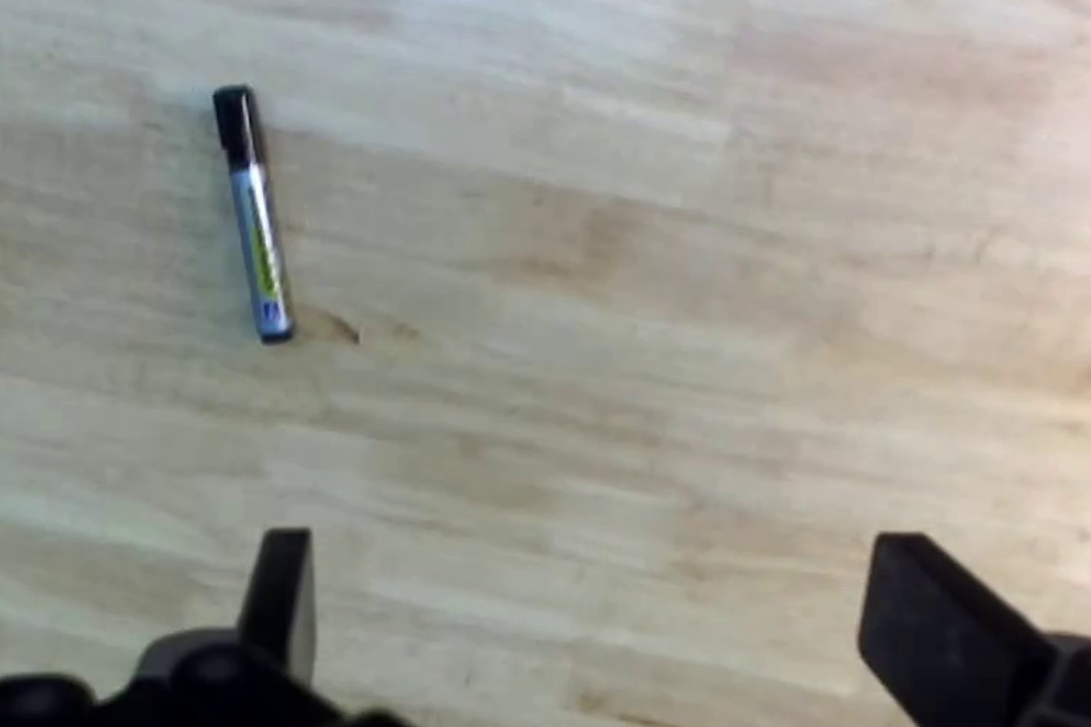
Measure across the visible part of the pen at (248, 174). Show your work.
Physical size ≈ 12.5 cm
Edge pixels: (231, 85), (280, 340)
Size in the image = √((280 - 231)² + (340 - 85)²) = 260 px
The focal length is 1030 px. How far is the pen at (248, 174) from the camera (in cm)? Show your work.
Depth = focal length · physical size / size in the image = 1030 · 12.5 / 260 = 49.5 cm
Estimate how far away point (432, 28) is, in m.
0.487
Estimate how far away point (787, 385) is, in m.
0.537
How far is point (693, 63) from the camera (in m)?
0.483
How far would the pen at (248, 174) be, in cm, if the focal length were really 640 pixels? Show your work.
Depth = focal length · physical size / size in the image = 640 · 12.5 / 260 = 30.8 cm
